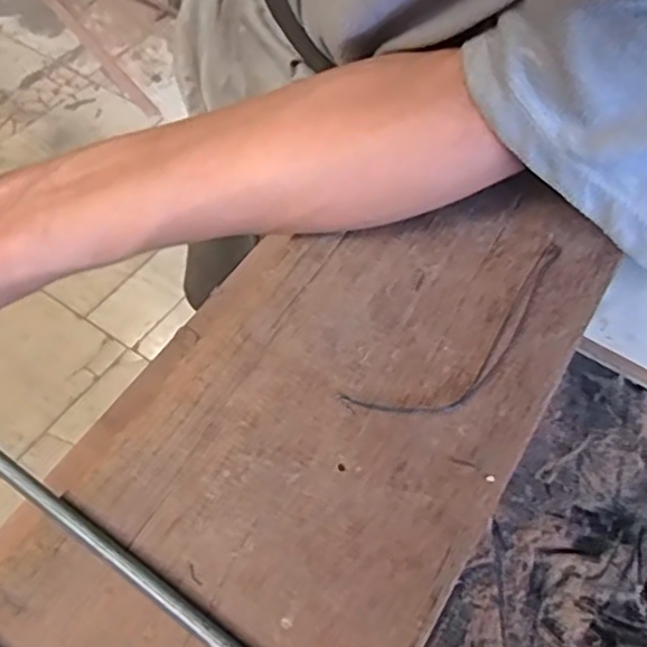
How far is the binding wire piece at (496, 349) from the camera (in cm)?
29.0
